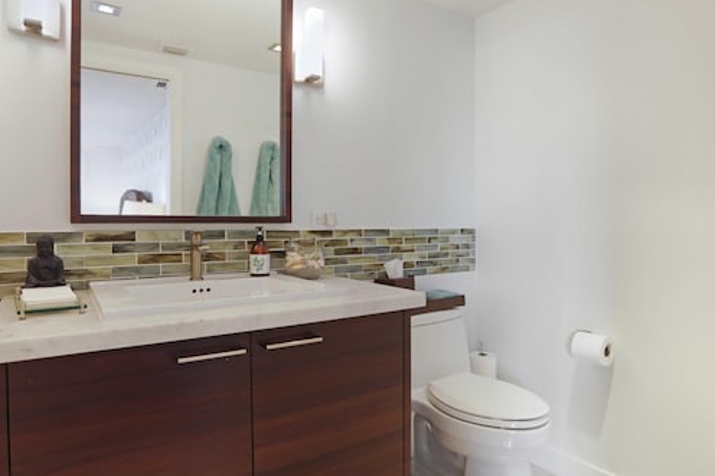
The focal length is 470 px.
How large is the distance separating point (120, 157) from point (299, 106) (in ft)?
2.37

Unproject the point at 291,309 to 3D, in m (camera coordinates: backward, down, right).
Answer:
(-1.24, 0.18, -0.17)

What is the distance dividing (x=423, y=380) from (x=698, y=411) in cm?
103

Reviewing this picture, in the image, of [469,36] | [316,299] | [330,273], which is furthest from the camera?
[469,36]

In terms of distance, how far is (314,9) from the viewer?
1.97 metres

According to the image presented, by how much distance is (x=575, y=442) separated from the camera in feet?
6.88

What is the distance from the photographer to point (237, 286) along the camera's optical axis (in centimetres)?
169

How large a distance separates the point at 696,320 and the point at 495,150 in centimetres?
119

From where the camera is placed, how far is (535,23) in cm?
223

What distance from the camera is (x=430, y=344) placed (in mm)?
2106

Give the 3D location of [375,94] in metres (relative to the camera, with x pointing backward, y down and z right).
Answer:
(-2.21, -0.67, 0.09)

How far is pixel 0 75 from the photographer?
1449 millimetres

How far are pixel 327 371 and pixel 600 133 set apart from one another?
4.99 ft

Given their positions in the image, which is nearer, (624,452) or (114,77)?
(114,77)

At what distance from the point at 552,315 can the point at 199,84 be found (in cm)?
180

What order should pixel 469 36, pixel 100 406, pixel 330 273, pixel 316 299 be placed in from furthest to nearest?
pixel 469 36
pixel 330 273
pixel 316 299
pixel 100 406

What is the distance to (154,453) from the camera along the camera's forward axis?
1.09 meters

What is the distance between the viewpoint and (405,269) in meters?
2.32

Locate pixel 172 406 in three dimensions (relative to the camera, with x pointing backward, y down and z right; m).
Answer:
(-1.10, 0.38, -0.42)

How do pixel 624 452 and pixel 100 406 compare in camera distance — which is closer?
pixel 100 406

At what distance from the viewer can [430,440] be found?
81.9 inches

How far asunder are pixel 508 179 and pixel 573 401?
3.55ft

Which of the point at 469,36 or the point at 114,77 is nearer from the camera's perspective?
the point at 114,77
